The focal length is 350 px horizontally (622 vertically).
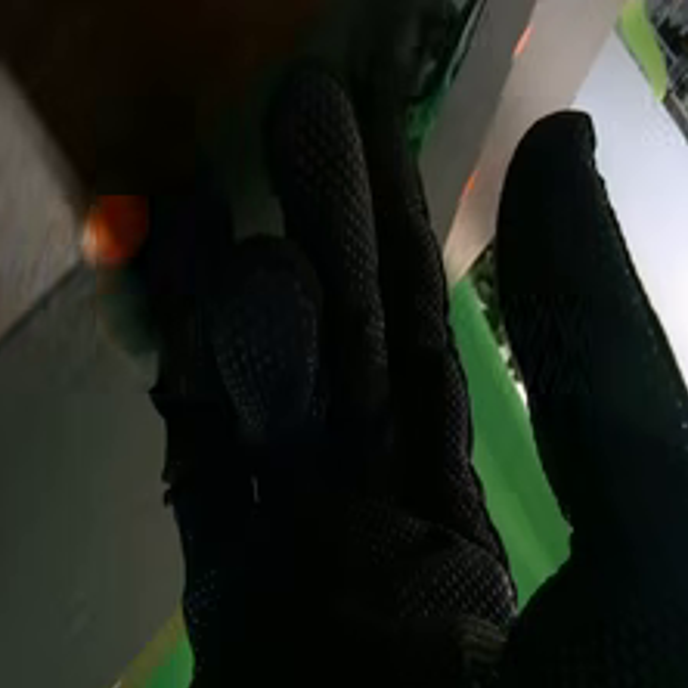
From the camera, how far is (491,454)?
4.513 ft

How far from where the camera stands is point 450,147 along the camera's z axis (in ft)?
0.738

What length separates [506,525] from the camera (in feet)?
4.377

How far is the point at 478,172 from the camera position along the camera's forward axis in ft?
0.902

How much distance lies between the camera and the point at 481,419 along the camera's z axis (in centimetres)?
139.7

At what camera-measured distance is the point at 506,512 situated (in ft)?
4.393

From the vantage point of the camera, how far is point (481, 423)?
1.396 metres
